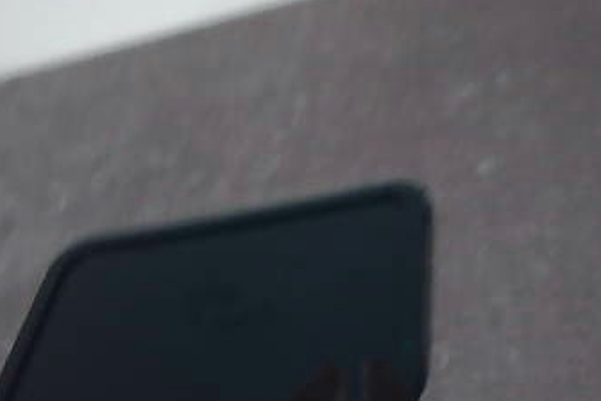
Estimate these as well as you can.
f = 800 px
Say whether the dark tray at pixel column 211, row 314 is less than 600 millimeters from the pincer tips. yes
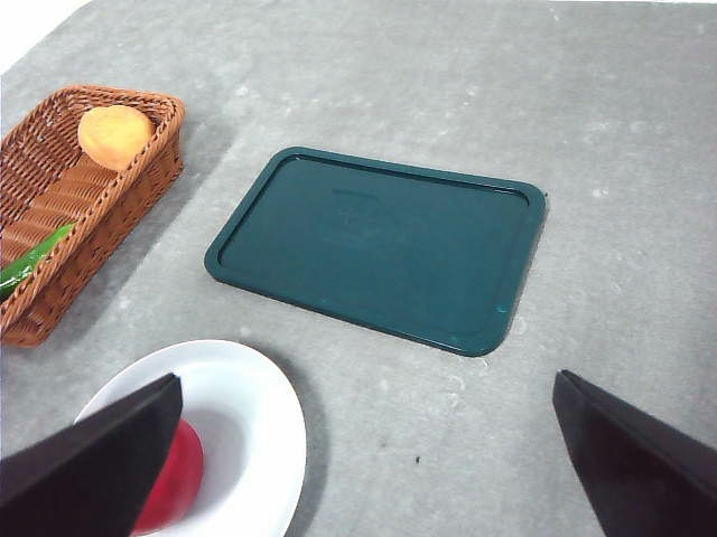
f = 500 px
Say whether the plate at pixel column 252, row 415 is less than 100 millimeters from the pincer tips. no
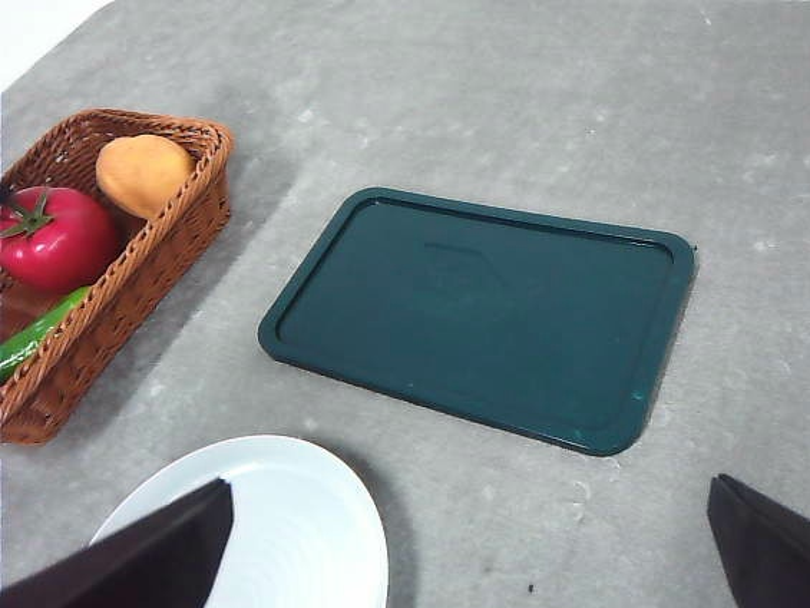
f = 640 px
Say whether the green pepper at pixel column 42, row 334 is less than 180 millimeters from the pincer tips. no
